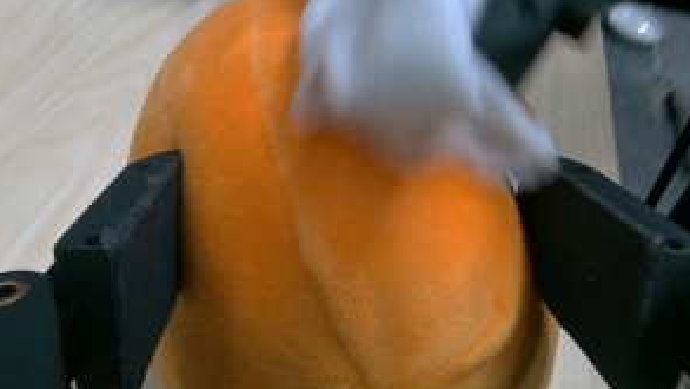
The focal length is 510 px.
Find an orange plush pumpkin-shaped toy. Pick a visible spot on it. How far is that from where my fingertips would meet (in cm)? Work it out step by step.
Where the fingertips would meet: at (351, 182), depth ~ 11.4 cm
Orange plush pumpkin-shaped toy: at (361, 321), depth ~ 7.3 cm
Ahead = object depth - fingertip depth = 7.3 - 11.4 = -4.1 cm
Right of the fingertips ~ -0.2 cm
Down from the fingertips ~ 1.7 cm
Total distance = sqrt(ahead**2 + right**2 + down**2) = sqrt((-4.1)**2 + (-0.2)**2 + 1.7**2) = 4.4 cm
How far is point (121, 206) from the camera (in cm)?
7.4
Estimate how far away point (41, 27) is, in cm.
26.6
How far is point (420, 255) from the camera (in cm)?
7.5
